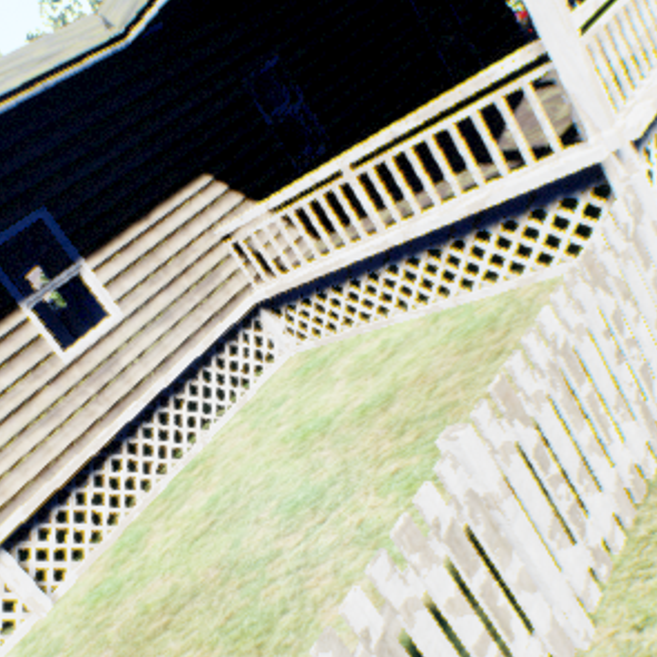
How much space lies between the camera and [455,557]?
2969mm

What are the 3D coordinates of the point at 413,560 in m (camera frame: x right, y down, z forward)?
(0.32, 0.92, 2.79)

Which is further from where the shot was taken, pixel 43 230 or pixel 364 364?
pixel 43 230

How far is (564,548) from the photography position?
11.6 feet

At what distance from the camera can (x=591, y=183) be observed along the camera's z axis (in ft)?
23.1

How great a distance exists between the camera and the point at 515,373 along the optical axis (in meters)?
3.54

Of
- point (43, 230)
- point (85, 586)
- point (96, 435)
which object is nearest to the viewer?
point (85, 586)

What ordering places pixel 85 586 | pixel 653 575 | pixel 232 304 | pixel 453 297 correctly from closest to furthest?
1. pixel 653 575
2. pixel 85 586
3. pixel 453 297
4. pixel 232 304

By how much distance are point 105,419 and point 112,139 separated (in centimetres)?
361

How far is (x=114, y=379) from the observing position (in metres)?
8.31

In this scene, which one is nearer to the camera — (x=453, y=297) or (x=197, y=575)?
(x=197, y=575)

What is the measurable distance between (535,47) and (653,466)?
3.87 meters

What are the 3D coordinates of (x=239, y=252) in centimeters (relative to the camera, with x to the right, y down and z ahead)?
(-131, -102, 1013)

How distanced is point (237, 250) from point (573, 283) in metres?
6.61

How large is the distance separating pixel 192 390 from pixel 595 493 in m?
8.88

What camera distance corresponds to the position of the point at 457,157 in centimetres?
1052

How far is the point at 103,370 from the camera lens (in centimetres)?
823

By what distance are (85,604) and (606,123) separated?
653cm

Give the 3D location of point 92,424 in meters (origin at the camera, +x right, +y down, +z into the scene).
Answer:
(-2.79, 1.13, 7.97)

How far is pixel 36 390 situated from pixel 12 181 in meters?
2.45

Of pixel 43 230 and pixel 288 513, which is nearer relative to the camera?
pixel 288 513

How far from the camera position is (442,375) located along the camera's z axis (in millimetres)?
7086

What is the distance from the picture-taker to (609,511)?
3.87 metres
